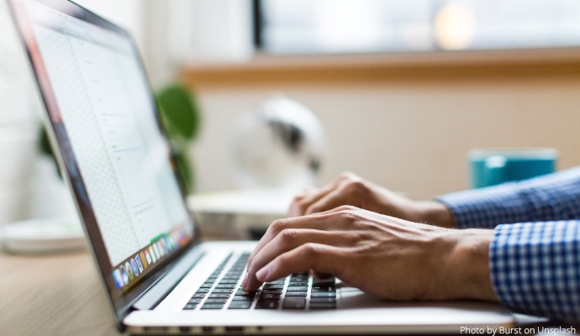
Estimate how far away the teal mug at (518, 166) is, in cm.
87.9
